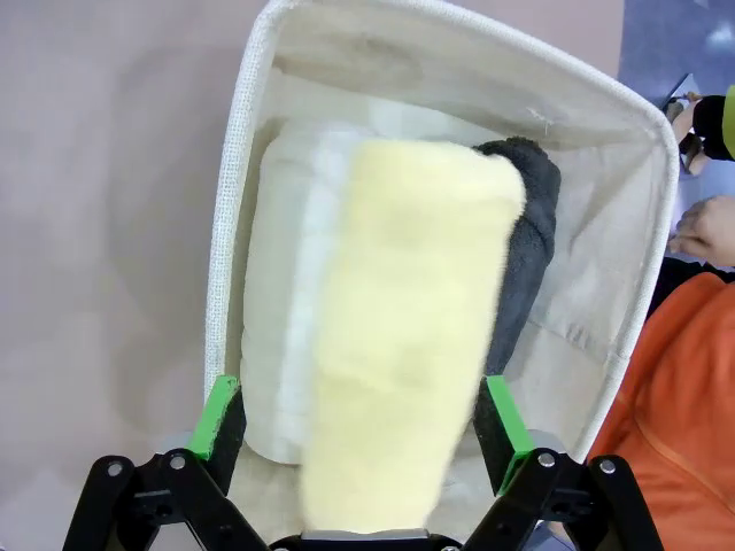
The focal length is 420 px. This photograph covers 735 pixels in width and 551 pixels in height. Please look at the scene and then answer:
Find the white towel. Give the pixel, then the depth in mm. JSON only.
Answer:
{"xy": [281, 300], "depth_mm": 220}

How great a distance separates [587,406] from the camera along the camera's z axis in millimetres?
234

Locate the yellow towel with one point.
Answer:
(408, 332)

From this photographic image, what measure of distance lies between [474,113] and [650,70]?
1.485 m

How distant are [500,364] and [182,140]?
260mm

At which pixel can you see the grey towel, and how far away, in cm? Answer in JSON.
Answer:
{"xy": [523, 241], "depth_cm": 23.8}

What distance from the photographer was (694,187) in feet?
4.350

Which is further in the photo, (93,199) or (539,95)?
(93,199)

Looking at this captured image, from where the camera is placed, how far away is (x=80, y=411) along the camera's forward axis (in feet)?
0.922

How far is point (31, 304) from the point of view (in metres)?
0.249

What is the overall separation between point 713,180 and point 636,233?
1818 mm

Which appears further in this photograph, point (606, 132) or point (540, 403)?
point (540, 403)

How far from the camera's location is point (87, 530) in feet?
0.201

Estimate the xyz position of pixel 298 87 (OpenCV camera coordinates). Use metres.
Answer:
(-0.047, -0.129, 0.251)

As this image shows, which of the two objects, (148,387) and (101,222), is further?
(148,387)

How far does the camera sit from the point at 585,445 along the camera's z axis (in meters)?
0.229

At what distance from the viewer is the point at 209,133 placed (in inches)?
9.92

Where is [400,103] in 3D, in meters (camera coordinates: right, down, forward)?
(0.021, -0.124, 0.267)

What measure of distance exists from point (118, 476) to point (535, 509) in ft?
0.311

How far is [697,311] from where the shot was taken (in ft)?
1.371
